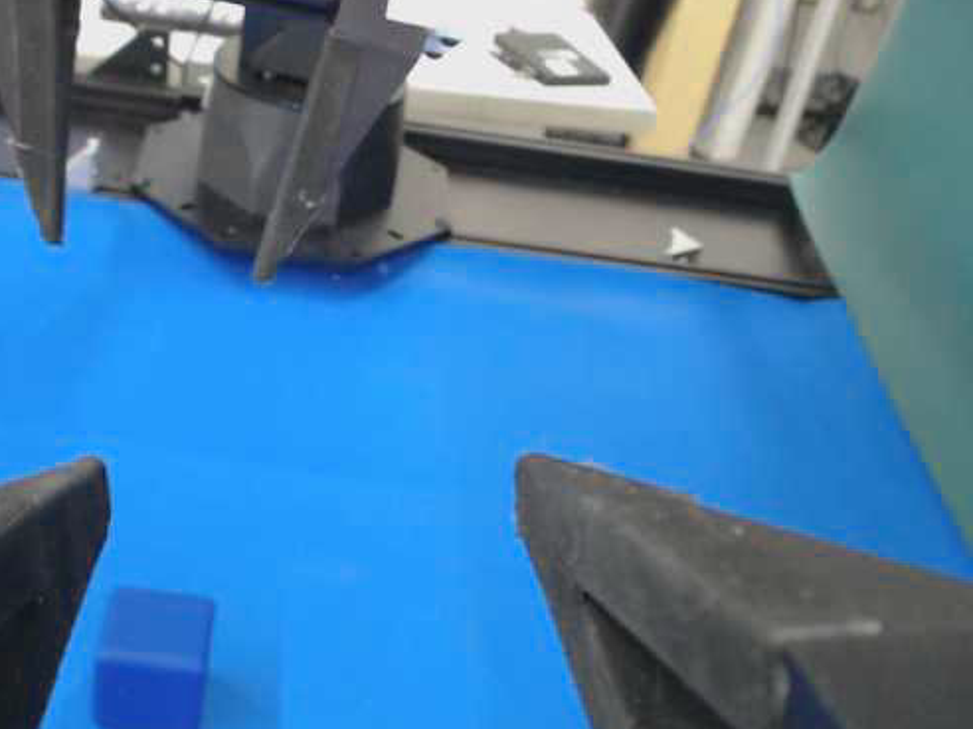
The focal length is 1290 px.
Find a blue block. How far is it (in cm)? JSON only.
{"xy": [157, 635], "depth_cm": 45.7}
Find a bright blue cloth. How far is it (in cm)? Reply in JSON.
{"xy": [311, 437], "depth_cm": 64.0}
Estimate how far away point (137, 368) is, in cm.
66.1
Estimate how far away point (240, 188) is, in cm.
77.7
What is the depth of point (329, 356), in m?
0.699
